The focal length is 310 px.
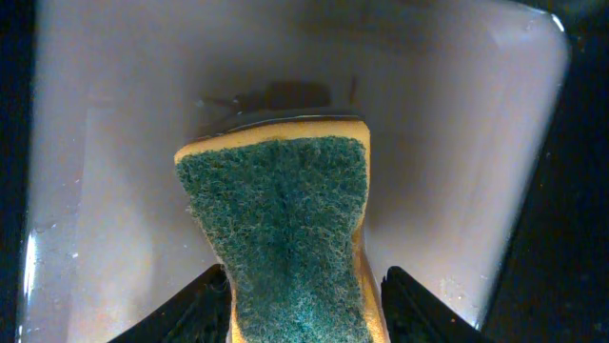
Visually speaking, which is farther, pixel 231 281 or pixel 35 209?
pixel 35 209

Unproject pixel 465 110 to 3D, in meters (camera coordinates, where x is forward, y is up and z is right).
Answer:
(0.109, 0.022, 0.056)

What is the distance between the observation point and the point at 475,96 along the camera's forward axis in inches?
4.25

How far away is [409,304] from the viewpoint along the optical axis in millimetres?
72

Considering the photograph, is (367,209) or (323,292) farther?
(367,209)

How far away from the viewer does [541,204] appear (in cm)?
10.9

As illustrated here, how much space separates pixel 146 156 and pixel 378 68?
0.276 feet

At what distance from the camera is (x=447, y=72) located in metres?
0.106

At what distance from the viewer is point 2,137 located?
3.71 inches

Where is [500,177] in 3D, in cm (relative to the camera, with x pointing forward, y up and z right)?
(11.4, -0.2, 7.2)

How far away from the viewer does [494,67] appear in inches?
4.18

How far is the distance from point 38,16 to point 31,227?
2.71 inches

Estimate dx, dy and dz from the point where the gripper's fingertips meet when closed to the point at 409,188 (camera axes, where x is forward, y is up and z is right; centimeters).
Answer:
(1.8, 2.8, 3.8)

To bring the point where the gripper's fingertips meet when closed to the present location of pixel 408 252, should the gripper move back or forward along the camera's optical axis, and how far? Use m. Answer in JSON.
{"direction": "forward", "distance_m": 0.023}

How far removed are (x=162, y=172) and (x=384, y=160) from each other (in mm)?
78

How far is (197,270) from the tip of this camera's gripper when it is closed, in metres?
0.044

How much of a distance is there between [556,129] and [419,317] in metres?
0.089

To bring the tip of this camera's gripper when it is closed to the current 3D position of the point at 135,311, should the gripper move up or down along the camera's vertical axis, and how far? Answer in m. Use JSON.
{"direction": "down", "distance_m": 0.019}

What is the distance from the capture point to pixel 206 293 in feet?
0.249

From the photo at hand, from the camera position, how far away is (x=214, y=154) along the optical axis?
74 mm

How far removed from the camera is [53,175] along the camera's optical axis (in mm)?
103

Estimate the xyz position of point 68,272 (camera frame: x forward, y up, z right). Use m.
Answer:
(0.110, -0.036, -0.086)

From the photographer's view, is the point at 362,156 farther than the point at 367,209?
No

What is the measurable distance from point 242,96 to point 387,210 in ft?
0.215
